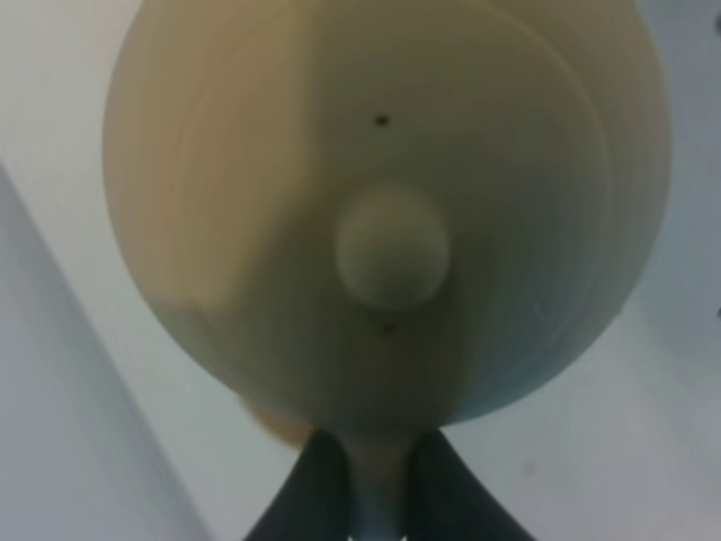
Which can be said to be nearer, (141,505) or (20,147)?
(20,147)

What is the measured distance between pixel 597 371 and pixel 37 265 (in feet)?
0.73

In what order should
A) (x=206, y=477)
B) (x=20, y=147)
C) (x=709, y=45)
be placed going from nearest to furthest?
(x=709, y=45), (x=20, y=147), (x=206, y=477)

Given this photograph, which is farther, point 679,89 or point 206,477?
point 206,477

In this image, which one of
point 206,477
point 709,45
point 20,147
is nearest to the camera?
point 709,45

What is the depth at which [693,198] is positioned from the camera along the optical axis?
0.19 meters

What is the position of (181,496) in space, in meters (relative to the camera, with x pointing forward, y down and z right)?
(0.385, 0.127, -0.098)

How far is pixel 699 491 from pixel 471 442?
0.289ft

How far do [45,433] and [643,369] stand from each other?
0.27 metres

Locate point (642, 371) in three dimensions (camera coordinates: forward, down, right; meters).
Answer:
(0.228, 0.034, 0.094)

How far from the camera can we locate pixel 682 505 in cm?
24.7

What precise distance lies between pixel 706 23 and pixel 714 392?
11.3 cm

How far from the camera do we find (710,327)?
0.21 m

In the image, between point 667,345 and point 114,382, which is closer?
point 667,345

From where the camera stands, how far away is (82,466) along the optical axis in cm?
35.1

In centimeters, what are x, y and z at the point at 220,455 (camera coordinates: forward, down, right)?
(34.4, 9.4, -6.9)

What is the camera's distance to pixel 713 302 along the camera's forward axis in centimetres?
20.2

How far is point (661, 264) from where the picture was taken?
0.20 meters

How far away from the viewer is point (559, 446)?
270mm

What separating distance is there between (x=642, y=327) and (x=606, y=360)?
20 mm

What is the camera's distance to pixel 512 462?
287 mm

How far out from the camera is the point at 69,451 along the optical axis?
1.128 ft

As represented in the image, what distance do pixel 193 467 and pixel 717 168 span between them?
0.29m
